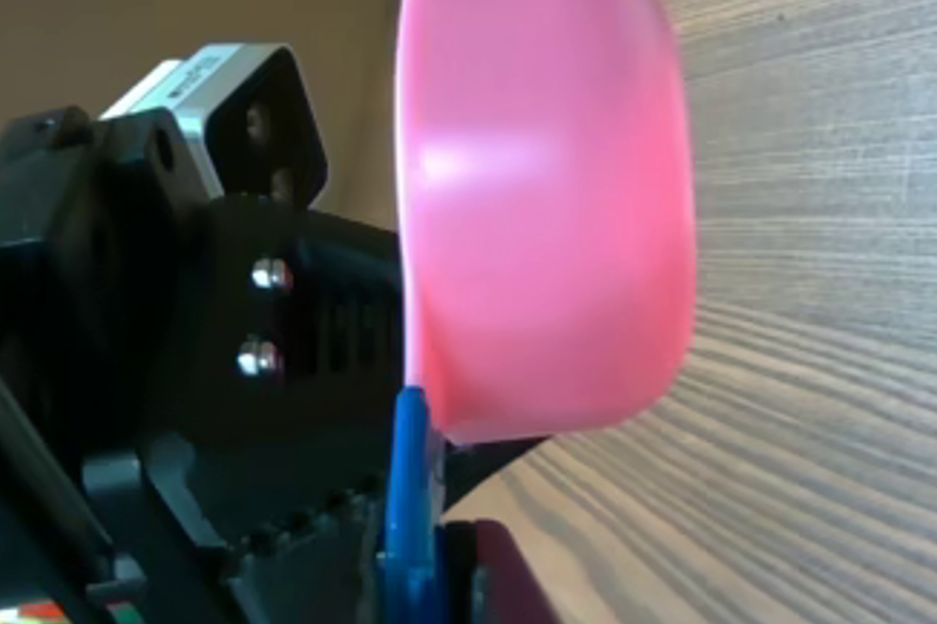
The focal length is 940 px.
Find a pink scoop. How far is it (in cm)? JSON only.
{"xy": [541, 96], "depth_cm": 11.1}
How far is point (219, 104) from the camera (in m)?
0.19
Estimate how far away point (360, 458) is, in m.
0.14
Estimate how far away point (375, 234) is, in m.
0.17
